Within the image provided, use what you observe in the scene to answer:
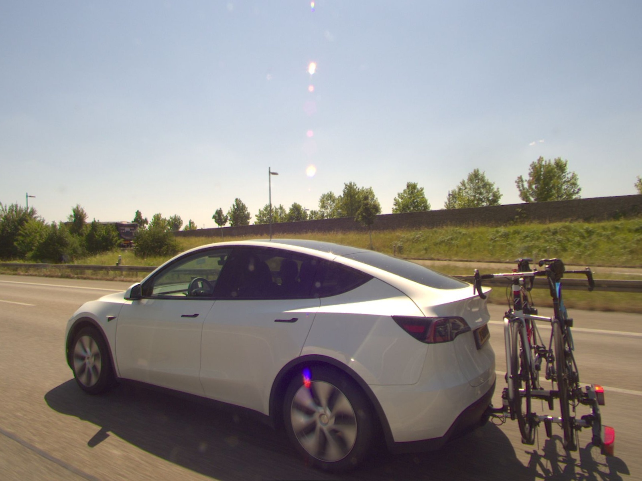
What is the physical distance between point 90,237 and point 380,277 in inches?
1401

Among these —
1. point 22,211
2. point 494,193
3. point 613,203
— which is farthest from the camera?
point 494,193

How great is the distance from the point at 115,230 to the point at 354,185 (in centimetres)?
2671

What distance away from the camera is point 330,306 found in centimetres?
388

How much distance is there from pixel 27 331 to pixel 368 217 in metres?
31.3

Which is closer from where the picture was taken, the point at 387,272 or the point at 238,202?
the point at 387,272

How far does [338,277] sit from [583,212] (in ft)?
113

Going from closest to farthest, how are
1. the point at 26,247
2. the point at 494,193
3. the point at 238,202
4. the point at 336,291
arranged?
the point at 336,291, the point at 26,247, the point at 494,193, the point at 238,202

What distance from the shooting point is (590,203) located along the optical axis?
102ft

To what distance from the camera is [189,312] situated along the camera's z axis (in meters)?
3.45

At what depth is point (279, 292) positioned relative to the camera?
309 cm

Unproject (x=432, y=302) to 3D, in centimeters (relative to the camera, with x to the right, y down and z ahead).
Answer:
(73, 39, 260)

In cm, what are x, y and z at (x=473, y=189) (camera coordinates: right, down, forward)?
(2295, -738, 6052)

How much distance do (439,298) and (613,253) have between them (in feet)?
97.8

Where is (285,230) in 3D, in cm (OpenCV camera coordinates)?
(-476, -131, 5286)

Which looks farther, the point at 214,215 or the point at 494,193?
the point at 494,193

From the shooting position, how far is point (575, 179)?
178 feet

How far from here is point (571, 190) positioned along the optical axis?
52783 millimetres

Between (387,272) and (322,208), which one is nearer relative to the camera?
(387,272)

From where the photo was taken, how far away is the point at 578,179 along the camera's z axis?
178ft

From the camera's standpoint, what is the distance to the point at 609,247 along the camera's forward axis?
26993 mm

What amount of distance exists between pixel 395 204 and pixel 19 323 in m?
63.8

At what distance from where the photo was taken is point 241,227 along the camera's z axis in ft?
194
